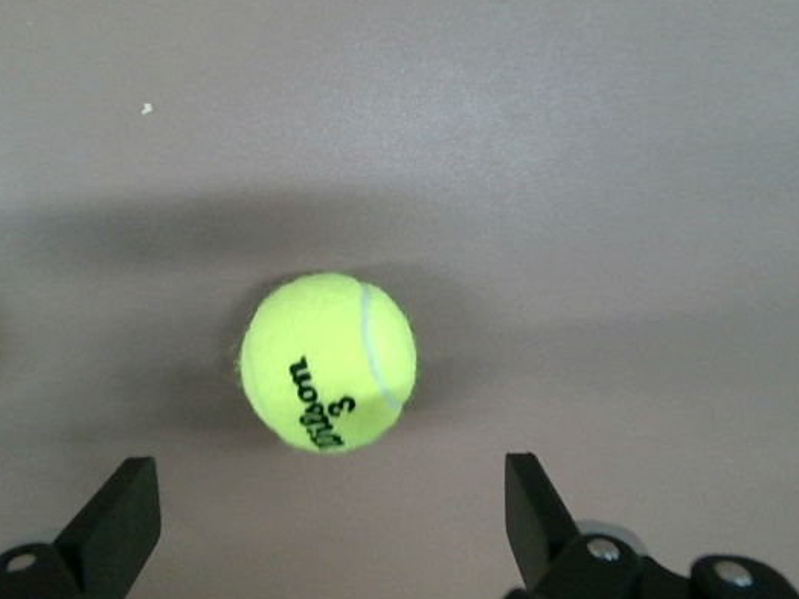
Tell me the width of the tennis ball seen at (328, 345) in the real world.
64 millimetres
